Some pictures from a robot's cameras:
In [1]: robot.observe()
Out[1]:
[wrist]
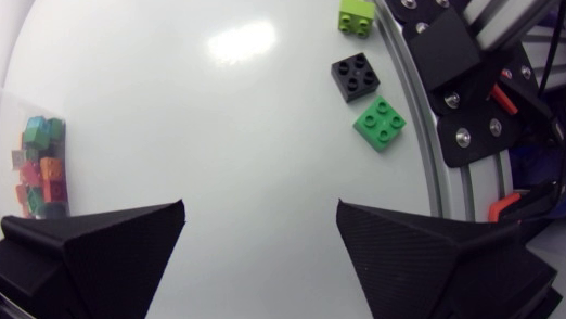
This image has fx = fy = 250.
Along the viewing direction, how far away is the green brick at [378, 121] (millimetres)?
185
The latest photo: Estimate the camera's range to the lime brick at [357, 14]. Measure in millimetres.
180
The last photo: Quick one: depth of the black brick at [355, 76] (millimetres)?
190
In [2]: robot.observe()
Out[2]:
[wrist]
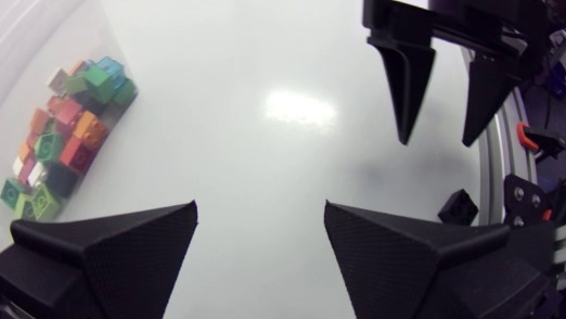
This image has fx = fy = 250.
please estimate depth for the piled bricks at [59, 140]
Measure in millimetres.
164
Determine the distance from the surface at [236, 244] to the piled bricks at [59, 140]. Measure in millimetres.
198
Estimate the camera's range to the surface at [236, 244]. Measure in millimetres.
194
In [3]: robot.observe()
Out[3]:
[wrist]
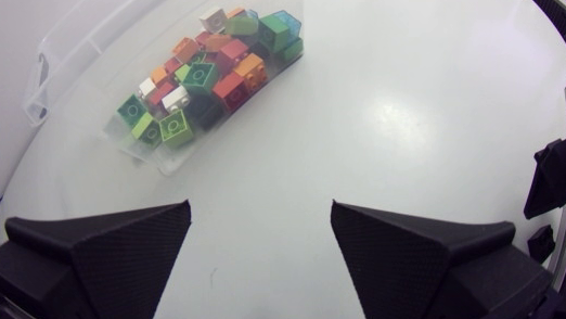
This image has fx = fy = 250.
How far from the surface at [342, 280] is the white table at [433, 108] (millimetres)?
199
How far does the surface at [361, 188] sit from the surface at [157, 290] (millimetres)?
185
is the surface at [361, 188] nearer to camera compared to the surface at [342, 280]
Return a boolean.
false
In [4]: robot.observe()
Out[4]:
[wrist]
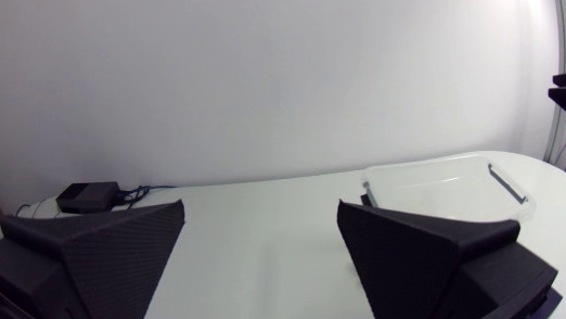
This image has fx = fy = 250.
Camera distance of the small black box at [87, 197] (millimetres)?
579
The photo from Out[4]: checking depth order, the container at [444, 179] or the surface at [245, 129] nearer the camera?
container at [444, 179]
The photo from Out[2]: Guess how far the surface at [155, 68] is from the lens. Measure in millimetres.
272
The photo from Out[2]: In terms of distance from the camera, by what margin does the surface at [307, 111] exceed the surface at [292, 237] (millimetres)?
46
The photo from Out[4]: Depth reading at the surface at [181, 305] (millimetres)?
356
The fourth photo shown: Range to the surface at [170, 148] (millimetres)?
670
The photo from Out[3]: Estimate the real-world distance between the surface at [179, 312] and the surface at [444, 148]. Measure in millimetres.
309
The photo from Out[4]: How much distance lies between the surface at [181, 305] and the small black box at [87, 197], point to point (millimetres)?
501
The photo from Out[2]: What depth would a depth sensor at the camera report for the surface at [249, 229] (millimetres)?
199
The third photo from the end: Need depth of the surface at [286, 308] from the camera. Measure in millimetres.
174
